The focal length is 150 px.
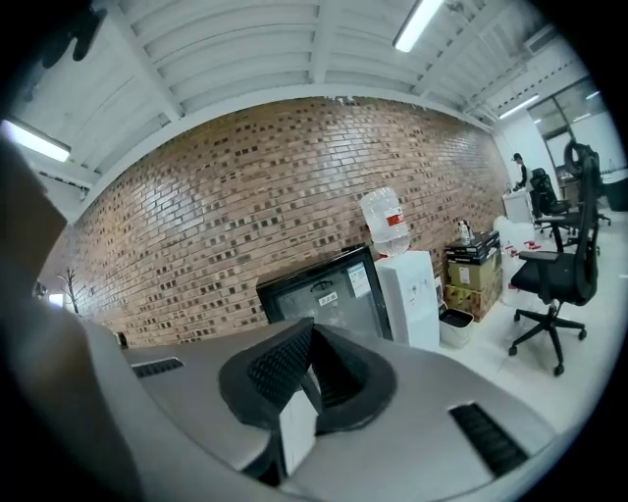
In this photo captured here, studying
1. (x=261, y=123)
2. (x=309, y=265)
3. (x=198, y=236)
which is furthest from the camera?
(x=261, y=123)

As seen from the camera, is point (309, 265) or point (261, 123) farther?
point (261, 123)

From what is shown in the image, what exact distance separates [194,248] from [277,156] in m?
0.924

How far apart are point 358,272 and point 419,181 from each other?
1.363 m

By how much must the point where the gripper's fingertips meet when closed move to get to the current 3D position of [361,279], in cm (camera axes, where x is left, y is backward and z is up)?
(-18.2, -36.7, -6.8)

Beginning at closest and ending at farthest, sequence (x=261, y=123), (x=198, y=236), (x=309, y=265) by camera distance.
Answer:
(x=309, y=265)
(x=198, y=236)
(x=261, y=123)

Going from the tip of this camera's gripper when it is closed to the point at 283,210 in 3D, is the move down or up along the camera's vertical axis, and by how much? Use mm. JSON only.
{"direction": "up", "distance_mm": 289}

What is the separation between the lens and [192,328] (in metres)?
0.884

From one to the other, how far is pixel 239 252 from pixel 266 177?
1.865 ft

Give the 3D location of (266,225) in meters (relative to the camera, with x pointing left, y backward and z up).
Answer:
(0.296, -0.998, 0.131)

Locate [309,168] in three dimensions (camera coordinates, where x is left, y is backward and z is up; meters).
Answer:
(-0.002, -1.058, 0.577)

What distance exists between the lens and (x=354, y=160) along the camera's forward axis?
111.1cm

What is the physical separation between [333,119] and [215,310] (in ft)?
6.129

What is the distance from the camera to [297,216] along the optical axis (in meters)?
1.029

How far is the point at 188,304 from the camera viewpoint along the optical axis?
89.3 cm

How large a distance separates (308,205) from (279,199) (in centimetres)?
21.3

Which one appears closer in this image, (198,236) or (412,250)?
(198,236)

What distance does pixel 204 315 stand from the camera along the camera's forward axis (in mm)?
906

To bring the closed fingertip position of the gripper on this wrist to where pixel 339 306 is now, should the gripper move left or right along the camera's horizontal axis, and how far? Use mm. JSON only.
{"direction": "right", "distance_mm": 101}

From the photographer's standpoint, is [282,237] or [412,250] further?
[412,250]

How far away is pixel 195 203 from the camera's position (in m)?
0.936

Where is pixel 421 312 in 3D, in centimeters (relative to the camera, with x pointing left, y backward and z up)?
(-73.0, -78.1, -44.6)

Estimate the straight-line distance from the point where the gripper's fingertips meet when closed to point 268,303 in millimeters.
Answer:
356

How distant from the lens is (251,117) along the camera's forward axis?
1.018 metres

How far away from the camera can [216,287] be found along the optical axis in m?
0.931

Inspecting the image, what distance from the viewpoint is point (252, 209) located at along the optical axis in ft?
3.249

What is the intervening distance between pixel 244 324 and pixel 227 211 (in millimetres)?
819
